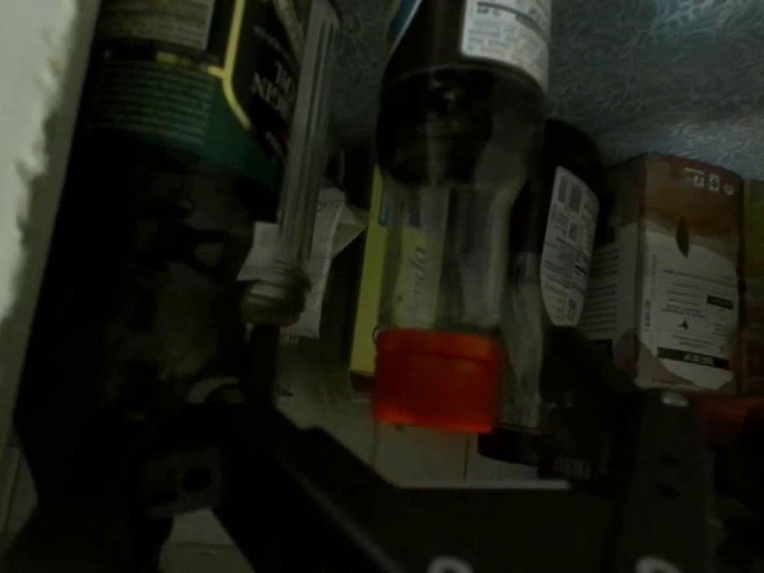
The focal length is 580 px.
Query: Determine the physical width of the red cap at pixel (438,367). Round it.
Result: 0.03 m.
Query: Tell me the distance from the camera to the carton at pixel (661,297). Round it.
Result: 0.32 m.
